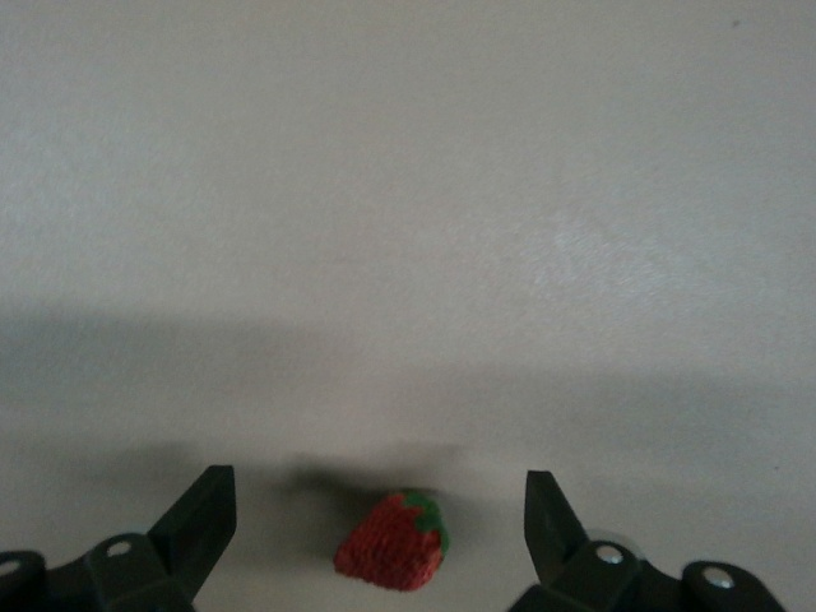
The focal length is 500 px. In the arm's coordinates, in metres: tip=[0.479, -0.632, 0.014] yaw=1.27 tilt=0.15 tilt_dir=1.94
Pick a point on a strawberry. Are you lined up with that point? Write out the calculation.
Strawberry: at (395, 548)
Spot straight below the gripper: (378, 477)
Gap right in the picture ≈ 0.004 m
Gap up in the picture ≈ -0.017 m
Picture right, in the arm's axes = (cos(yaw), sin(yaw)) = (cos(1.27), sin(1.27)) = (0.296, 0.955)
Picture up, in the arm's axes = (-sin(yaw), cos(yaw)) = (-0.955, 0.296)
Move = gap right × picture right + gap up × picture up = 0.004 × (0.296, 0.955) + (-0.017) × (-0.955, 0.296) = (0.017, -0.001) m
Goal = tip + move = (0.479, -0.632) + (0.017, -0.001) = (0.496, -0.633) m
Distance to move = √(0.017² + (-0.001)²) = 0.017 m
Lined up (within 0.02 m)? 0.017 < 0.02, so yes
